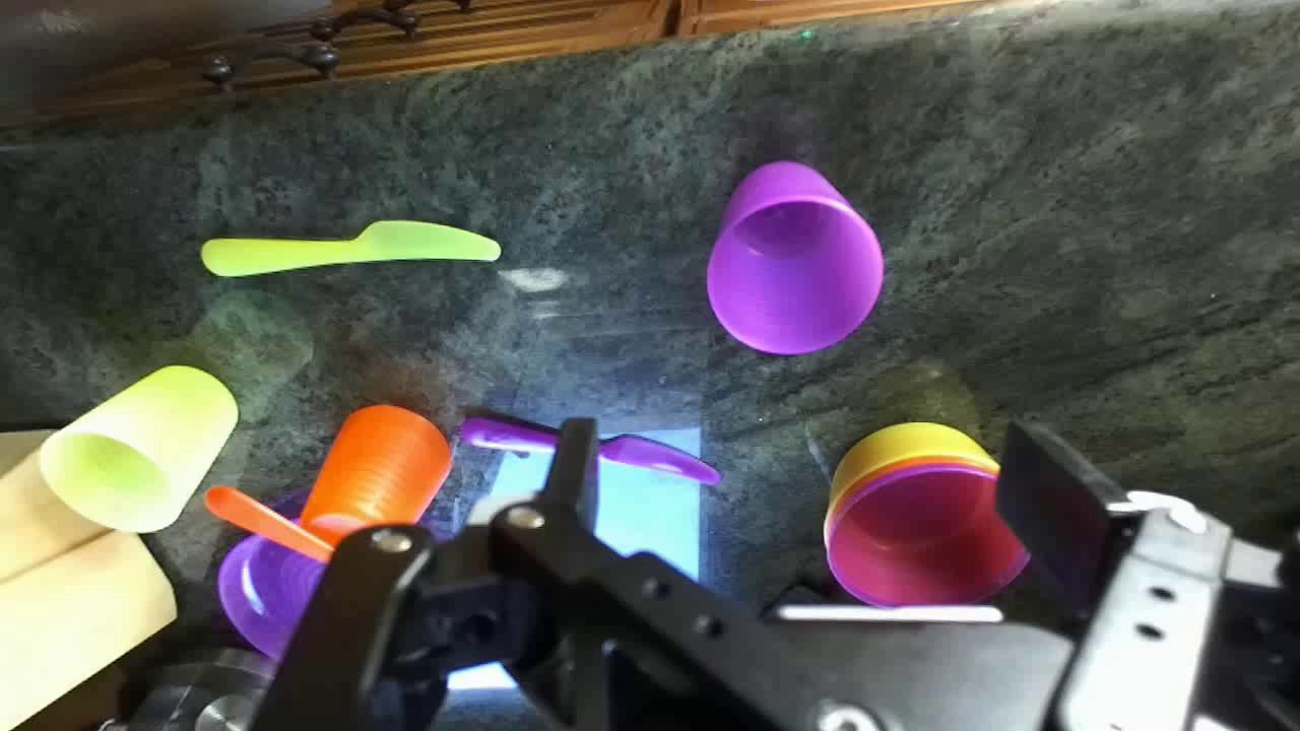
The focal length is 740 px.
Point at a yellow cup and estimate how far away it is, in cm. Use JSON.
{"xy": [128, 458], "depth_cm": 44.0}
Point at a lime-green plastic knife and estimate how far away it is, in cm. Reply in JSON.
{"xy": [394, 240], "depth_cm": 42.2}
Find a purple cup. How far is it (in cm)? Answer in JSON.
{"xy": [796, 265], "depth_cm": 40.0}
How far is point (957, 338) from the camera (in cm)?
43.5
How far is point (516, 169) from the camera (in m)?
0.397
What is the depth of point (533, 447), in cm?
49.4
